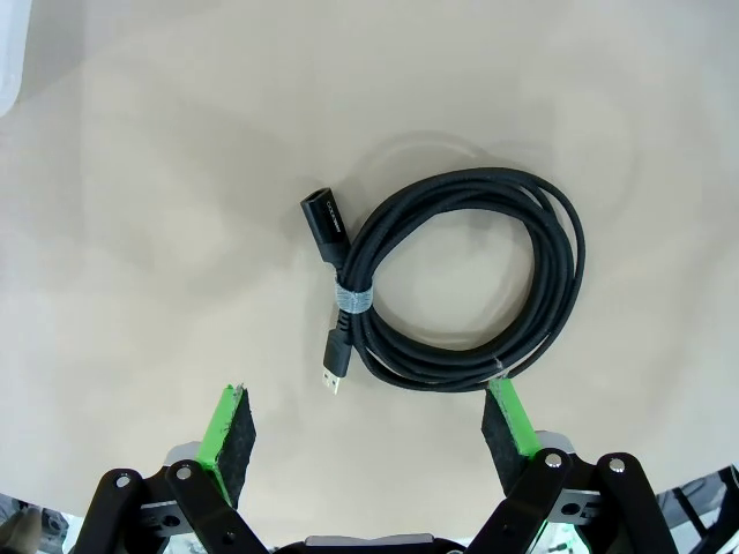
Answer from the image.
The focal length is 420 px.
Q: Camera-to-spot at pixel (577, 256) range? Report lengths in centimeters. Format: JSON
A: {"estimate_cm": 19.9}
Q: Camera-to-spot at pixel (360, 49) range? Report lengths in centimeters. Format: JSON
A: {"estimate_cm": 16.2}
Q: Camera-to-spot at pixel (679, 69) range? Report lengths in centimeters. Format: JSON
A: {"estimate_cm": 16.7}
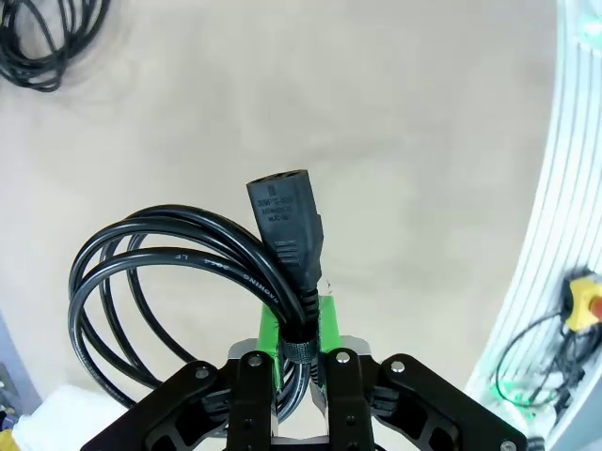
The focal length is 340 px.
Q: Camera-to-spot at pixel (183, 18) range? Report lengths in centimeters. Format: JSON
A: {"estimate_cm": 20.6}
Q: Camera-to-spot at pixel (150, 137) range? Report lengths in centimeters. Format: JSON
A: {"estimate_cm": 24.1}
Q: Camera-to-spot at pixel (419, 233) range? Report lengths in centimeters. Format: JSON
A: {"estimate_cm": 26.5}
